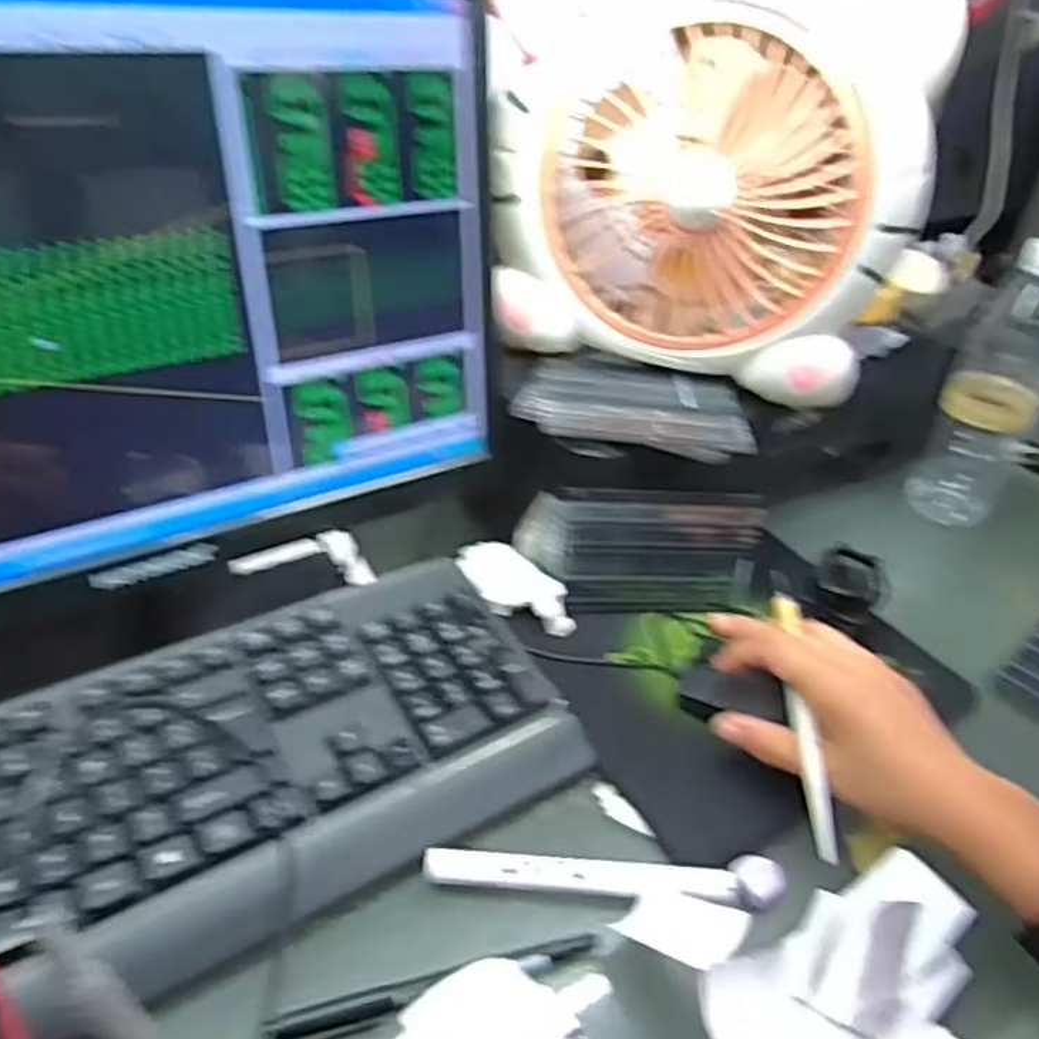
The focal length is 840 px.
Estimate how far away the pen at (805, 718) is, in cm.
44.2
